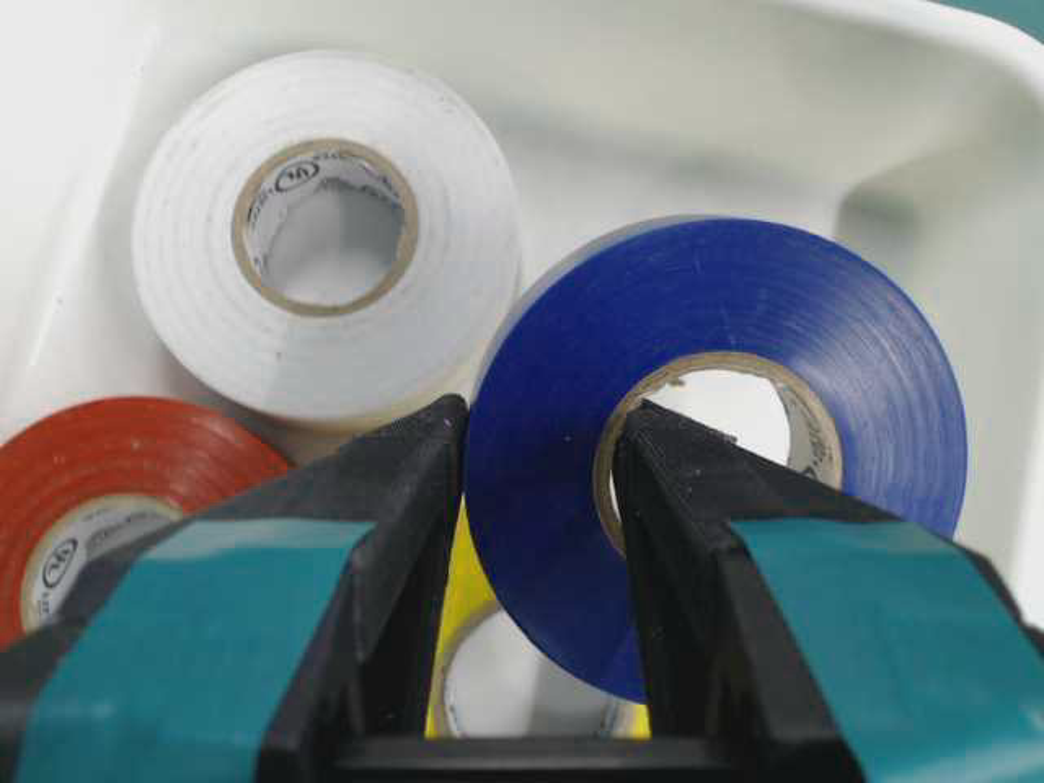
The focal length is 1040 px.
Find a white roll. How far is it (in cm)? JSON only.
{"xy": [196, 278], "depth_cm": 20.1}
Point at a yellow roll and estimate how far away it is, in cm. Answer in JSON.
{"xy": [468, 614], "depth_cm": 18.9}
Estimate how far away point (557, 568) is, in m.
0.137
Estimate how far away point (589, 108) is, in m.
0.224
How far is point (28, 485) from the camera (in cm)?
19.3
